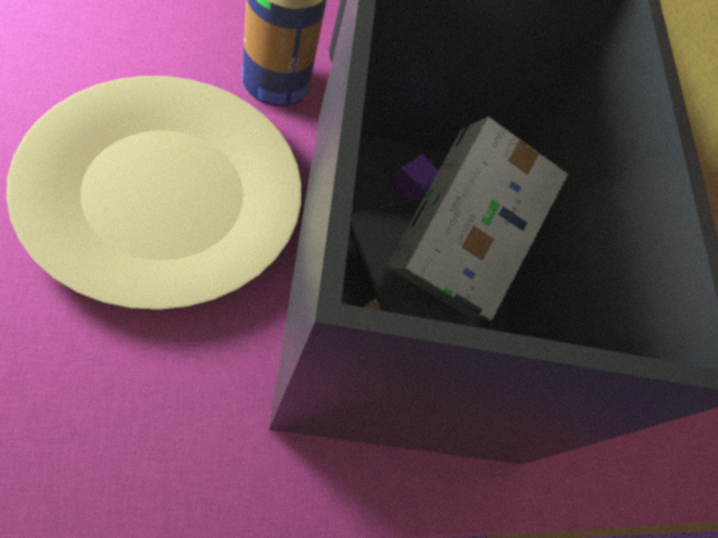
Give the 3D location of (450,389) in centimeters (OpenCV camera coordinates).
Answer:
(4.6, 6.1, 28.4)

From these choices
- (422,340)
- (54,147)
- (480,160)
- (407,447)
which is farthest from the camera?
(54,147)

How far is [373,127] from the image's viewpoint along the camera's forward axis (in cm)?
54.2

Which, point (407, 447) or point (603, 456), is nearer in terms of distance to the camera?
point (407, 447)

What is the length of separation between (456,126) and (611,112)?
164 millimetres

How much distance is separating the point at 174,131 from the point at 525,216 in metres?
0.313

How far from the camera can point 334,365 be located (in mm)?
267

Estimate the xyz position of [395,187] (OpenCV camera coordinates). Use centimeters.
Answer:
(3.4, -7.7, 53.2)

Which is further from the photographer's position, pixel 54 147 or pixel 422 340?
pixel 54 147

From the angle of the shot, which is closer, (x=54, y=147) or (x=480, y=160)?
(x=480, y=160)

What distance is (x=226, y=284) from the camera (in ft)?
1.426

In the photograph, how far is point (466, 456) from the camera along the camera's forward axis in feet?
1.427

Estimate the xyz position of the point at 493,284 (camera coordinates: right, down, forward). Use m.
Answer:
(0.093, 0.010, 0.392)

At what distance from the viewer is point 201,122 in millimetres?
509

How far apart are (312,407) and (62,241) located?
23.8 centimetres

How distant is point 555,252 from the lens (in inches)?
17.08

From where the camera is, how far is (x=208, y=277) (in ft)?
1.440

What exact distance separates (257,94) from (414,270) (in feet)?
0.865

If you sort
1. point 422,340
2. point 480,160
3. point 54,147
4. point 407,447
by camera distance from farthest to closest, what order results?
point 54,147
point 407,447
point 480,160
point 422,340

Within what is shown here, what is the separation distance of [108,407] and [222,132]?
0.253 metres

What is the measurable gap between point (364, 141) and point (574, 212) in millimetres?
219

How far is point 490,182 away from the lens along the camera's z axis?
38.9 cm

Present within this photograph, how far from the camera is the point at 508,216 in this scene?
0.394 m
